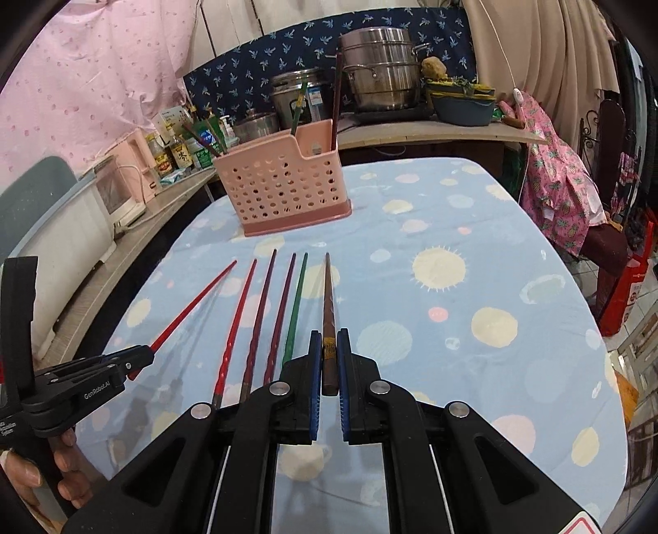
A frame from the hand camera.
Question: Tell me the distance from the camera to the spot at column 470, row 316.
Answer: 21.1 cm

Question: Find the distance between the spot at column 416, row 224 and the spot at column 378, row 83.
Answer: 64.9 cm

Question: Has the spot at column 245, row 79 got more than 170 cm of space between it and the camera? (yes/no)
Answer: no

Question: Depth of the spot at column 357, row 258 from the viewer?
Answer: 30.7 cm

